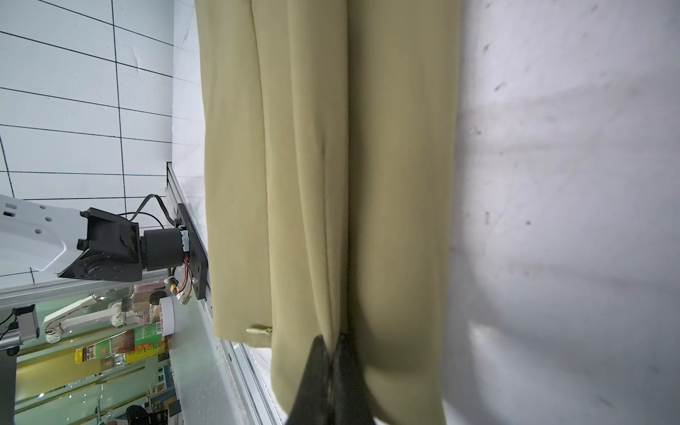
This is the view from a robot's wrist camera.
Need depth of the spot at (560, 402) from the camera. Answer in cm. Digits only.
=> 6.5
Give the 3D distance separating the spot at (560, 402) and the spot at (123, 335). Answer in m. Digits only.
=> 0.869
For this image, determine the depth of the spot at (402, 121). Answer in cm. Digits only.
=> 7.6
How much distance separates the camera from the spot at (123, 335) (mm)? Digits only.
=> 628
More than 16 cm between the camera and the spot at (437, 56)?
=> nope
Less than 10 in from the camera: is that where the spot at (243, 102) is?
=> yep
